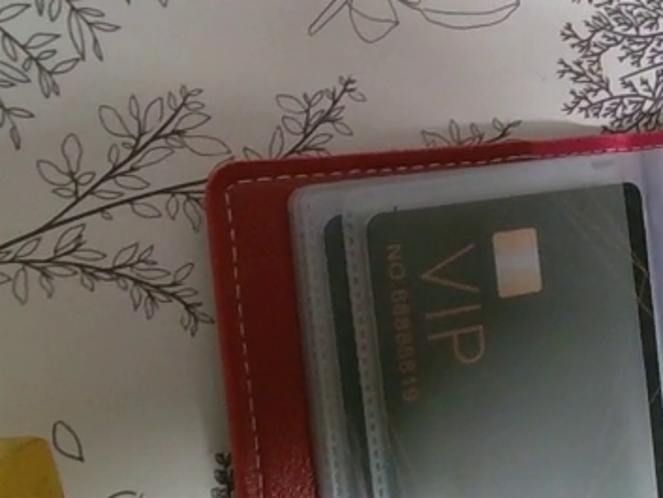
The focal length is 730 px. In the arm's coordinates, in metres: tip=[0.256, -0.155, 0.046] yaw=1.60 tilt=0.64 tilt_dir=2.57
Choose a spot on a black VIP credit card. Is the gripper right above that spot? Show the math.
Black VIP credit card: pixel (523, 404)
Going straight down, the gripper lands at: (363, 426)
Offset right in the picture ~ 0.029 m
Offset up in the picture ~ 0.000 m
Picture right, in the arm's axes = (cos(yaw), sin(yaw)) = (cos(1.60), sin(1.60)) = (-0.029, 1.000)
Picture up, in the arm's axes = (-sin(yaw), cos(yaw)) = (-1.000, -0.029)
Move = offset right * picture right + offset up * picture up = 0.029 * (-0.029, 1.000) + 0.000 * (-1.000, -0.029) = (-0.001, 0.029) m
New position = tip + move = (0.256, -0.155) + (-0.001, 0.029) = (0.255, -0.126) m
Distance to move = sqrt((-0.001)**2 + 0.029**2) = 0.029 m
Lined up (within 0.02 m)? 0.029 >= 0.02, so no
